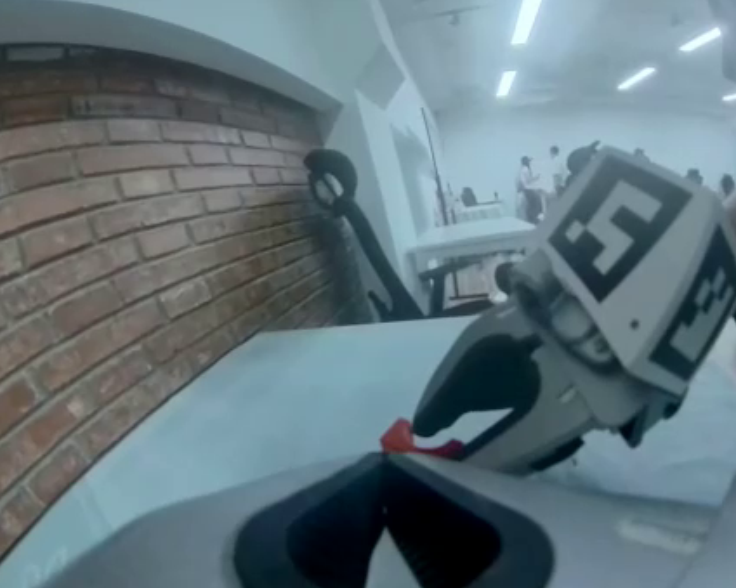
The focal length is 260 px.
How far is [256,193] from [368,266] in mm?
574

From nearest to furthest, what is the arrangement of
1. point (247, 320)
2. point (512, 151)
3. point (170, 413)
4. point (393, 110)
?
1. point (170, 413)
2. point (247, 320)
3. point (393, 110)
4. point (512, 151)

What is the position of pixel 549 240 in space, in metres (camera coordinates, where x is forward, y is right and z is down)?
(0.111, 0.086, -0.028)

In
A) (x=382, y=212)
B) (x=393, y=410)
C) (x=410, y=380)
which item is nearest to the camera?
(x=393, y=410)

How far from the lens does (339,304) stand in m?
0.996

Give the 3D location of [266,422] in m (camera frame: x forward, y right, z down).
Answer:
(0.285, -0.125, 0.155)

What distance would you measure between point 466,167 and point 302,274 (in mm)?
4651

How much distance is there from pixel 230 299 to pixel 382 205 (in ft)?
2.388

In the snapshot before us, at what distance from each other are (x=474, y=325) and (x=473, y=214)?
368.1 centimetres

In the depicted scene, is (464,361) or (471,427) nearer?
(464,361)

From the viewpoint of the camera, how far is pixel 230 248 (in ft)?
1.891

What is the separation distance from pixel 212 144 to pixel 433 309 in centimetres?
109.2

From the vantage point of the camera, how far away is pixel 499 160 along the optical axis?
165.41 inches

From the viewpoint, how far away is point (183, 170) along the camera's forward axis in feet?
1.566

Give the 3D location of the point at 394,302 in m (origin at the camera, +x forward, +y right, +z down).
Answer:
(0.723, 0.075, 0.023)

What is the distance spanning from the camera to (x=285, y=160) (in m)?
0.804

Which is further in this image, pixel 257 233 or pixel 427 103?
pixel 427 103

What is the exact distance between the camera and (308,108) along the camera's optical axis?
94.9cm

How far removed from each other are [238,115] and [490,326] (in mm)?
824

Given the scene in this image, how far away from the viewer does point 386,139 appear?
119.1 cm

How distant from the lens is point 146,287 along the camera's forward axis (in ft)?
1.280

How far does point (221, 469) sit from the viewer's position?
0.725 feet

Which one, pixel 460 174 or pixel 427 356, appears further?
pixel 460 174
